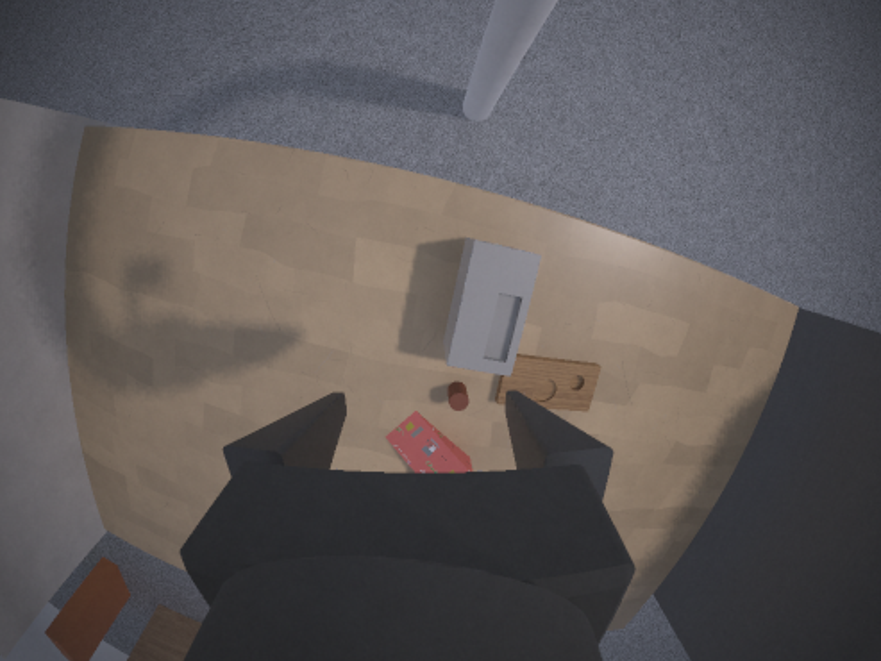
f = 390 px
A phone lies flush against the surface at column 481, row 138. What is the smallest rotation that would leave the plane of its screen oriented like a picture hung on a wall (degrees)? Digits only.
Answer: 90
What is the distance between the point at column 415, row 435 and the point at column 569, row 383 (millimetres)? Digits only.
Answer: 170
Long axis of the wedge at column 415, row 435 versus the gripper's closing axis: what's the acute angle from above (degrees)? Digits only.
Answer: 47
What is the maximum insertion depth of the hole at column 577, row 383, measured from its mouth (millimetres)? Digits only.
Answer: 8
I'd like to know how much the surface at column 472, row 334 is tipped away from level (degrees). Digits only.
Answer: 0
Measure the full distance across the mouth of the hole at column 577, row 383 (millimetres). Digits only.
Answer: 17
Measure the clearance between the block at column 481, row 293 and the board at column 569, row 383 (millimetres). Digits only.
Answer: 9
